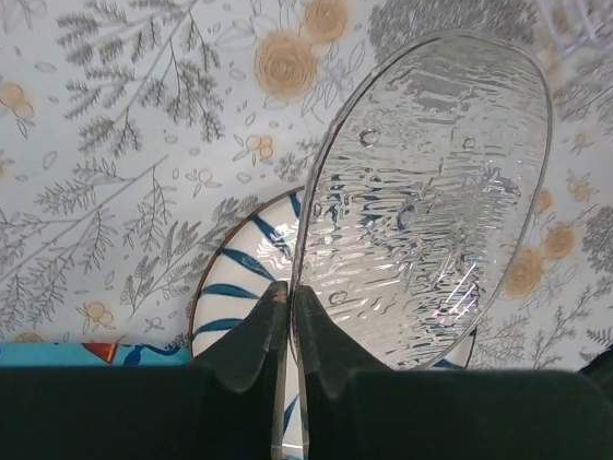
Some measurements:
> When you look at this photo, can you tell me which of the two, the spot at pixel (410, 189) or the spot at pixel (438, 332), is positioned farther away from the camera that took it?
spot at pixel (438, 332)
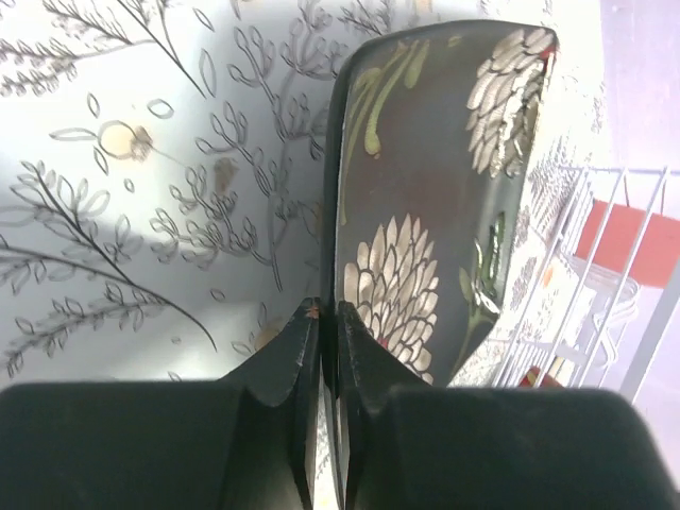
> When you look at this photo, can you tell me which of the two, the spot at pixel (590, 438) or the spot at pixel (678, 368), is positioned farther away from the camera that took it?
spot at pixel (678, 368)
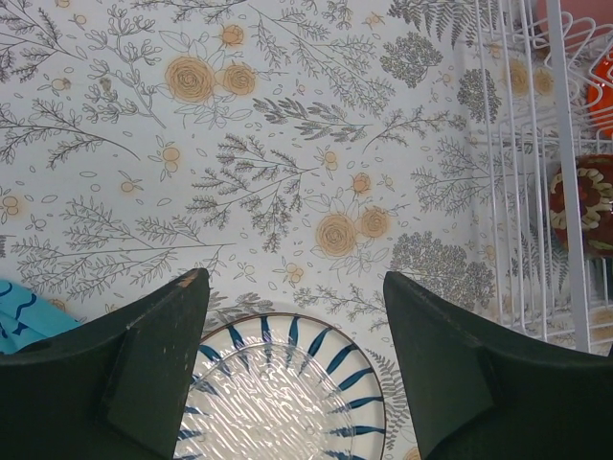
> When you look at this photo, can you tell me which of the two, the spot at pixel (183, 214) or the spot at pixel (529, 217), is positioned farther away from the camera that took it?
spot at pixel (529, 217)
